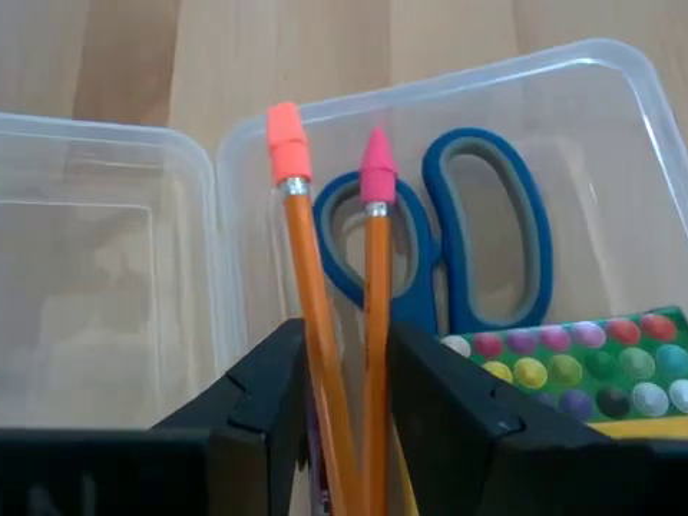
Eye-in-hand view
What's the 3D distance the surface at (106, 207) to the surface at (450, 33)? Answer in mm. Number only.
157
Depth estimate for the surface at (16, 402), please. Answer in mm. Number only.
172
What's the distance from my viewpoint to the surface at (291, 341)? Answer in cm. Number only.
9.0
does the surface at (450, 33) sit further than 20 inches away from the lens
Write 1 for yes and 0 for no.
0
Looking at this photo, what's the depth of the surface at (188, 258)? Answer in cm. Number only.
17.7
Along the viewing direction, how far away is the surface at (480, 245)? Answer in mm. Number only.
164
